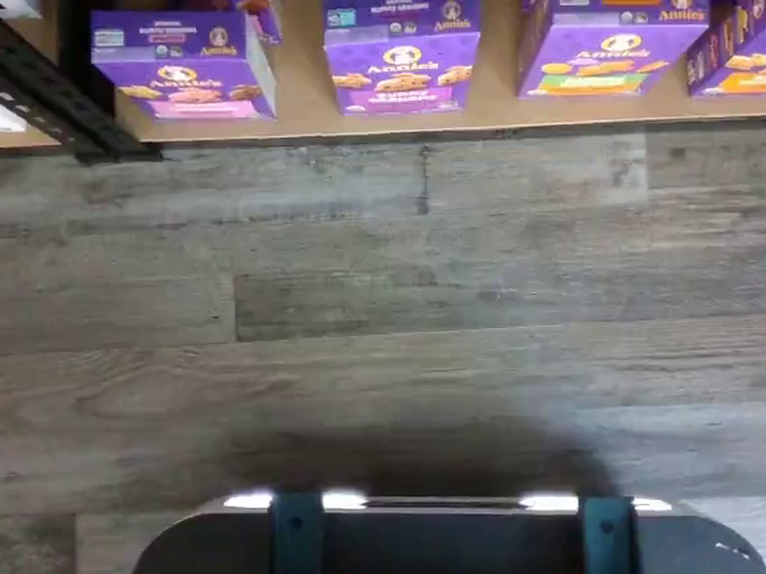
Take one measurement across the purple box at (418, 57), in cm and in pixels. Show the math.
True span ~ 13.6 cm
Endpoints: (328, 57), (474, 57)
Span in pixels = 474 - 328 = 146 px
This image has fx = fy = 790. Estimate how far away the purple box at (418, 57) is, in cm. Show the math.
Depth = focal length * true span / span in pixels = 790 * 13.6 / 146 = 73.6 cm
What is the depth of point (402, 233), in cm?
96.5
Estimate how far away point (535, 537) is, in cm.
61.6
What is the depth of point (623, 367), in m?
0.946
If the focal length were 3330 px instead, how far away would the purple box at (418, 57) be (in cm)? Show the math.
Depth = focal length * true span / span in pixels = 3330 * 13.6 / 146 = 310.2 cm
